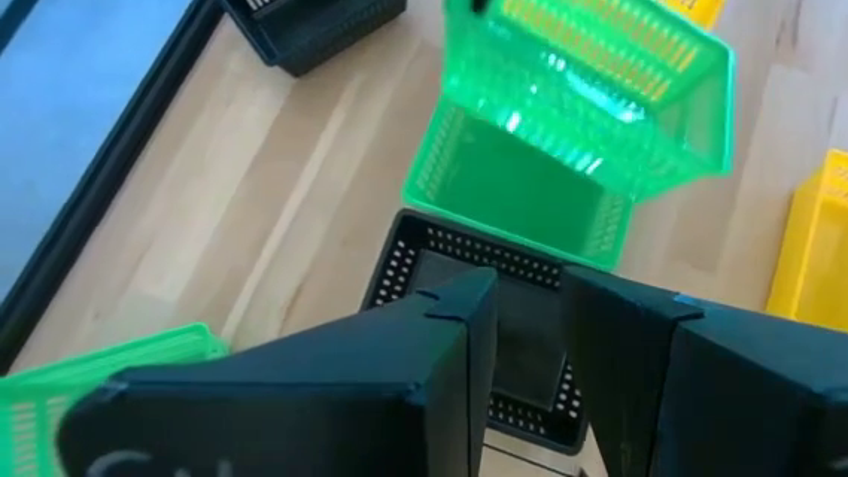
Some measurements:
Q: What is the depth gap between the gripper fingertips and the green basket at pixel 514,200, along the approach direction only in centimetres? Just the number.
A: 31.4
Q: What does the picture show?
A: A dark gripper is positioned over colorful plastic baskets on a wooden surface.
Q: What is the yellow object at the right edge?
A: A plastic basket
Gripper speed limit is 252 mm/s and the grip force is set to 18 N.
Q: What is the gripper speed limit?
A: The gripper speed limit is 252 mm/s.
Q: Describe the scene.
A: Several plastic baskets in green, black and yellow sit on a light wooden surface. Dark gripper jaws reach in from the bottom, and a blue area with a black border is at the upper left. One green basket is tilted above another green one.
